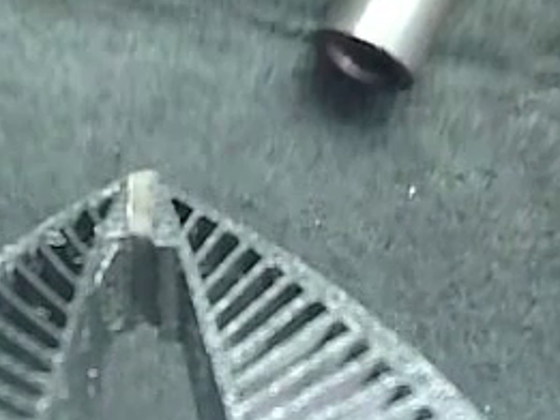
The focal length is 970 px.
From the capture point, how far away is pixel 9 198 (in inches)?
5.65

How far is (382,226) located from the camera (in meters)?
0.157

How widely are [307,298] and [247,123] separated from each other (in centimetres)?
5.4

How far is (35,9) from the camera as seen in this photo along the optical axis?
15.0 centimetres

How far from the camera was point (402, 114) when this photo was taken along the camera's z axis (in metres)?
0.161

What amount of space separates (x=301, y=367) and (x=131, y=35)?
0.074 metres

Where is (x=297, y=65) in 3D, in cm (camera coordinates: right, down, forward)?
(0.3, -2.4, 15.9)

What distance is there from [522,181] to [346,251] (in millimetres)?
33

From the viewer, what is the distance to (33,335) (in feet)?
0.330

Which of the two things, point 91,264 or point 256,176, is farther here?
point 256,176

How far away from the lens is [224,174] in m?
0.152

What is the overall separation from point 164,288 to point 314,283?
2.1 cm

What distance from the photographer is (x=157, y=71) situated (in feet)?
0.501

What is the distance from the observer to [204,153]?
0.498 feet

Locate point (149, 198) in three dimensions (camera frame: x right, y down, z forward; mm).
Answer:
(-16, -1, 122)

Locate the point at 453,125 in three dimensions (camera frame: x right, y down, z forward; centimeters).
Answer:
(2.9, -1.4, 16.3)

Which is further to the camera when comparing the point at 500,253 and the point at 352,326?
the point at 500,253

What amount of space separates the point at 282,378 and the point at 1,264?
0.034 m

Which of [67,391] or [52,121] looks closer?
[67,391]

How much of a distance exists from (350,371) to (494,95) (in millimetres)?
83

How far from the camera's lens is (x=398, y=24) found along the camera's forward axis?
147mm
